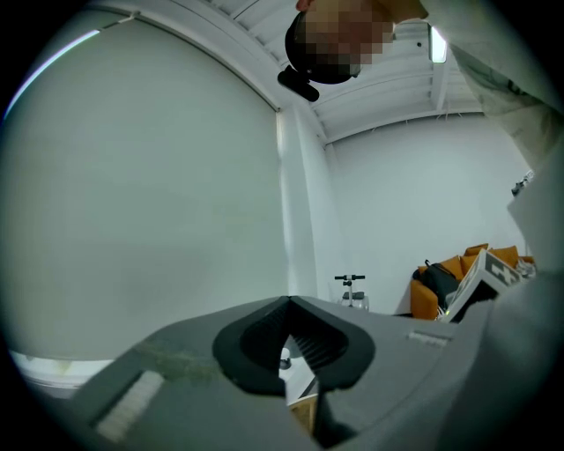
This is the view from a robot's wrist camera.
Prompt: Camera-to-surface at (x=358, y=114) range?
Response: approx. 1.37 m

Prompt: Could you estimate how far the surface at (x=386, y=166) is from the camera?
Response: approx. 1.38 m

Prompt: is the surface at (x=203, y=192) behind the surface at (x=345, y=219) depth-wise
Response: no

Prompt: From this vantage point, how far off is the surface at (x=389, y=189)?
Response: approx. 1.36 m

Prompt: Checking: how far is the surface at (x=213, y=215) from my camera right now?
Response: approx. 0.52 m

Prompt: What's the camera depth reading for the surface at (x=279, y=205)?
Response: approx. 0.94 m

